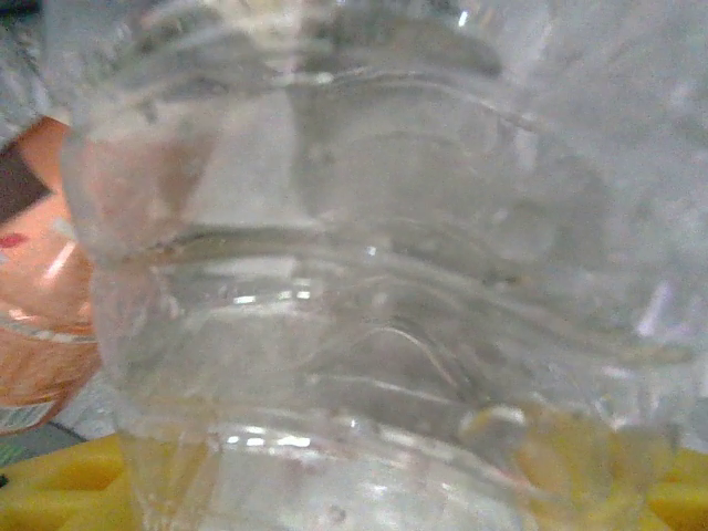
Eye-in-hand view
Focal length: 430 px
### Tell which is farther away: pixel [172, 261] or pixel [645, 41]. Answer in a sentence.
Pixel [172, 261] is the more distant one.

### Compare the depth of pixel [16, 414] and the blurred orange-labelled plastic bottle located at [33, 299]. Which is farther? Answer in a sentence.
Pixel [16, 414] is deeper.

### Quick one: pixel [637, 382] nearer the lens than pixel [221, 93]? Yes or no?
Yes

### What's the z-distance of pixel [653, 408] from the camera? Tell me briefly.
Roughly 10.5cm.

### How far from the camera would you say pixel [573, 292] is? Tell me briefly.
Approximately 10.6cm.

